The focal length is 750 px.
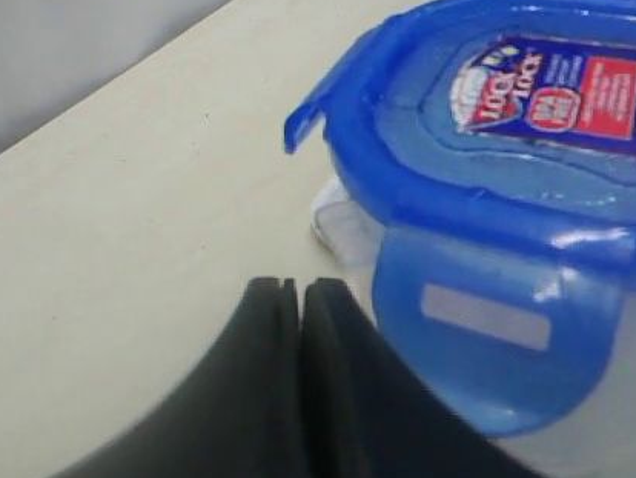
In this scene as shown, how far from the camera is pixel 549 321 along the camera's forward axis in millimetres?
106

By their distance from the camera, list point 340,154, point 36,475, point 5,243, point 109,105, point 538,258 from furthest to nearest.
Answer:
1. point 109,105
2. point 5,243
3. point 36,475
4. point 340,154
5. point 538,258

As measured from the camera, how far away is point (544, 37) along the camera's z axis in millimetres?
149

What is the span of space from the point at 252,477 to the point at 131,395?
255 millimetres

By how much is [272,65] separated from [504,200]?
0.414m

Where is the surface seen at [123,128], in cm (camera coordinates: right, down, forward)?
(-12.0, -6.8, 46.2)

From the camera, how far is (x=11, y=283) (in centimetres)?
36.4

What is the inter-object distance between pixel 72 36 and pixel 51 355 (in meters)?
0.245

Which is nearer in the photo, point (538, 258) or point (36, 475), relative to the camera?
point (538, 258)

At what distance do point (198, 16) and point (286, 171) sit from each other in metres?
0.230

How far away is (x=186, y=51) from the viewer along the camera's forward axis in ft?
1.755

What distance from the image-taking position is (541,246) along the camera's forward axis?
0.354ft

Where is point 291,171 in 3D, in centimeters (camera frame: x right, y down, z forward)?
(-1.5, -3.7, 41.2)

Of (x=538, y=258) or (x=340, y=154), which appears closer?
(x=538, y=258)

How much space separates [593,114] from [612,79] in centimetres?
1.2

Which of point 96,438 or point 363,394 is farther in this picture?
point 96,438

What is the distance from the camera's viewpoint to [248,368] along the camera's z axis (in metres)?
0.091

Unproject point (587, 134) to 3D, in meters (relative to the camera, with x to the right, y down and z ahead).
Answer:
(0.045, -0.017, 0.126)

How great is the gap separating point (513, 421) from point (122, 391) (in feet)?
0.742

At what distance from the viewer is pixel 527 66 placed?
0.142 metres

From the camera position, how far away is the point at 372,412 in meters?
0.078

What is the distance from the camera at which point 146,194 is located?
40.8 centimetres

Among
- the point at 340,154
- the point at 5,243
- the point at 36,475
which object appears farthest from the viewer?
the point at 5,243
